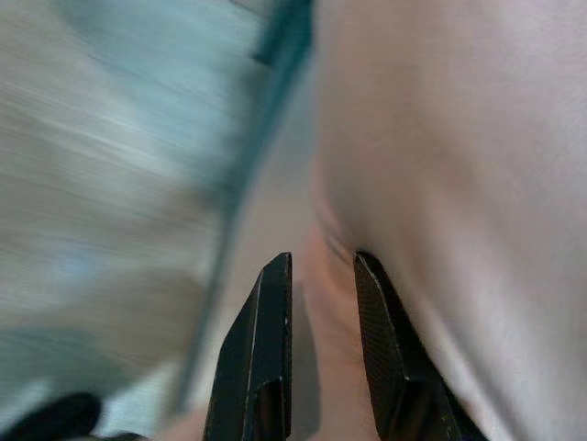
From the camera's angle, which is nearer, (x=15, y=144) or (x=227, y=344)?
(x=227, y=344)

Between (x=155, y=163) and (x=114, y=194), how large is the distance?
0.071 m

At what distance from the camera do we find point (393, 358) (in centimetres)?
7.1

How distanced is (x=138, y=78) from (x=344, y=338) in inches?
21.75

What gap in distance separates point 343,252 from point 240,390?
50 millimetres

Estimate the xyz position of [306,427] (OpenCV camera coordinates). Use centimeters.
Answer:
(0.3, 5.1, 9.0)

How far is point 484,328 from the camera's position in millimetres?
66

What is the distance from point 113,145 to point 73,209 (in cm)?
10.1

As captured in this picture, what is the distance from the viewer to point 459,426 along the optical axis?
7.4cm

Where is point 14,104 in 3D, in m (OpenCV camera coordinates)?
(-0.361, -0.145, 0.479)

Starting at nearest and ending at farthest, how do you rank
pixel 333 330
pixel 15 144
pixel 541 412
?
pixel 541 412, pixel 333 330, pixel 15 144

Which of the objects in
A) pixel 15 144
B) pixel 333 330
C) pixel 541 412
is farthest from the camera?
pixel 15 144

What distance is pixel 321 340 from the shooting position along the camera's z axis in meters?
0.102

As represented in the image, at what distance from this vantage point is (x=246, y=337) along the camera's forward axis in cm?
7.5

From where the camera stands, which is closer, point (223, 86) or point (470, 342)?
point (470, 342)

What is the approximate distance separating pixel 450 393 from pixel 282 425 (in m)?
0.032

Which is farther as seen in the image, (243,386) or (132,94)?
(132,94)

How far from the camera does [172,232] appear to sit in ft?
1.731

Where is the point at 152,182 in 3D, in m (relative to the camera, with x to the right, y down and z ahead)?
(-0.200, -0.049, 0.528)

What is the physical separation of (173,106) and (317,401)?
53.9cm

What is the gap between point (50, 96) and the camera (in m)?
0.496

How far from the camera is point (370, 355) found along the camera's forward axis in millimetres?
83

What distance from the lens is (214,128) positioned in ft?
1.870
